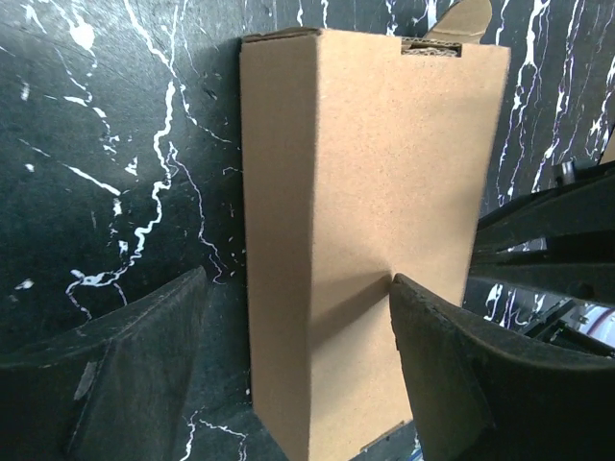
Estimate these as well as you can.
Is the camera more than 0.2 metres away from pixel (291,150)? no
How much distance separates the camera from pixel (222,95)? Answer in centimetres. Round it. Along the camera's viewing axis, pixel (222,95) is 14 centimetres out.
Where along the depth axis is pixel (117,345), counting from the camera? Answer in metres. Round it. Measured from the camera, pixel (117,345) is 0.08 metres away.
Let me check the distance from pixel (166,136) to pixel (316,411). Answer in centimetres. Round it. Between pixel (166,136) and pixel (316,411), the distance is 12 centimetres.
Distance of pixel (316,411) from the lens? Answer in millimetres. Pixel (316,411) appears at a camera distance of 151 millimetres.
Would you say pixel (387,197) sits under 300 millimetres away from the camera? yes
